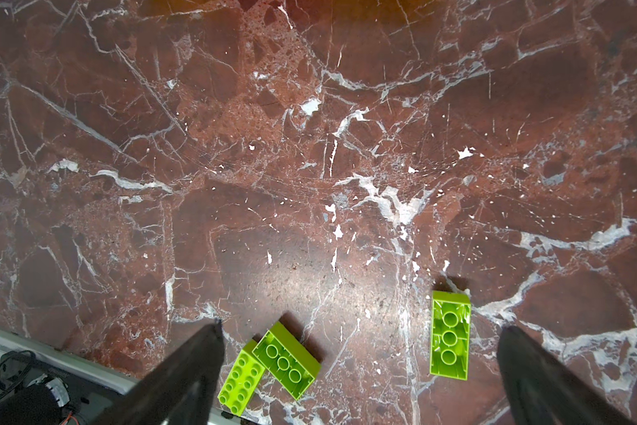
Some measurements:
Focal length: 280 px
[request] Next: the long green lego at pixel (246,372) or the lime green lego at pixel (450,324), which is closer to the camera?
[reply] lime green lego
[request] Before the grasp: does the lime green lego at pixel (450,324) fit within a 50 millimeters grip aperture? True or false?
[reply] true
